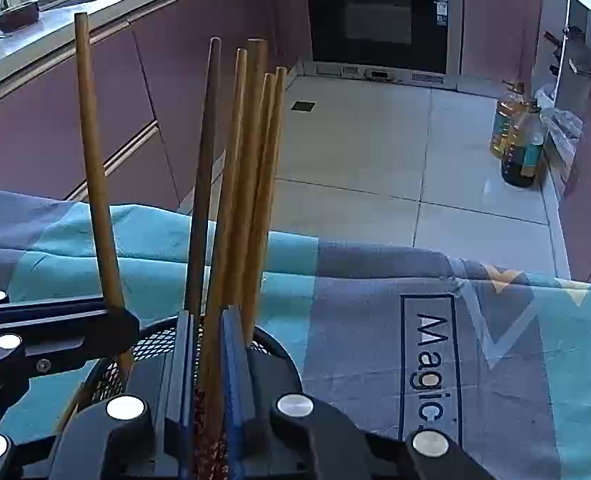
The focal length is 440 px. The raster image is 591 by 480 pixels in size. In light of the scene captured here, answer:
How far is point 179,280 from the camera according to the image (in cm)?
30.5

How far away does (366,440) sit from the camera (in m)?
0.078

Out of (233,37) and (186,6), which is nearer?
(186,6)

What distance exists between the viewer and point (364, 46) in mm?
2199

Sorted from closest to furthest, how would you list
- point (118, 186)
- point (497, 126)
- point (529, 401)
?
1. point (529, 401)
2. point (118, 186)
3. point (497, 126)

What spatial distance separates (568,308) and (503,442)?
119 mm

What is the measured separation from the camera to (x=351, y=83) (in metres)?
2.310

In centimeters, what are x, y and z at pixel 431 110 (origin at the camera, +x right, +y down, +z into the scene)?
(70.1, -62.3, 204.8)

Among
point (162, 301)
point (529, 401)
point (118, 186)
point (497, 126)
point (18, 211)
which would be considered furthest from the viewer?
point (497, 126)

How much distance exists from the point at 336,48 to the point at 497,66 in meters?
0.893

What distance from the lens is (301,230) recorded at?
57.79 inches

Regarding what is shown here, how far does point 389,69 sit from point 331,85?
0.335 m

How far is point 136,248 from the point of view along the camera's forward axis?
12.95 inches

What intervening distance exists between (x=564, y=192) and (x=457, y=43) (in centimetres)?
113.5

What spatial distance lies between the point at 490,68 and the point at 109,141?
1949 millimetres

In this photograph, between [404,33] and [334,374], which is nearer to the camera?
[334,374]

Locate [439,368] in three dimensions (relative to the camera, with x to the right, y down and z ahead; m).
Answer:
(0.092, 0.079, 0.255)

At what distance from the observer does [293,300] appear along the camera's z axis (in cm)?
29.4

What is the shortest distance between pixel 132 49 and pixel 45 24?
0.241 meters

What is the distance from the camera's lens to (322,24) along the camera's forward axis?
85.98 inches

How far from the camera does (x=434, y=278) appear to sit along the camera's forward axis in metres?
0.301

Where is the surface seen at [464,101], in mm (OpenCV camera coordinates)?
(916, -694, 2103)

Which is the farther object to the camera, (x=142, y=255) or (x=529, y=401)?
(x=142, y=255)
